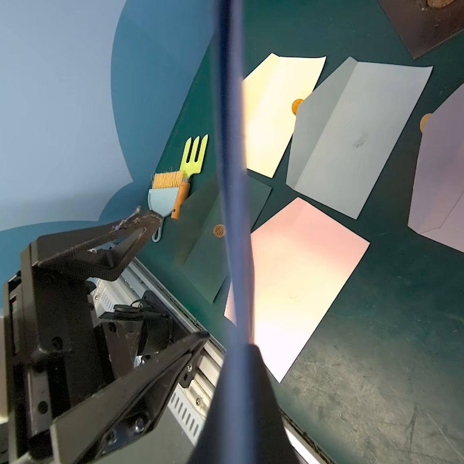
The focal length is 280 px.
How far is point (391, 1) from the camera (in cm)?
44.4
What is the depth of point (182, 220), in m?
0.612
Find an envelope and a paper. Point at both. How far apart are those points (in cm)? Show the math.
Envelope: pixel (353, 116), depth ≈ 43.4 cm
Paper: pixel (308, 253), depth ≈ 41.8 cm
Offset in the image plane ≈ 20.8 cm
Depth offset = 43.4 - 41.8 = 1.6 cm
Total distance = √(offset in the image plane² + depth offset²) = √(20.8² + 1.6²) = 20.9 cm
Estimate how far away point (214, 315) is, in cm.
49.2
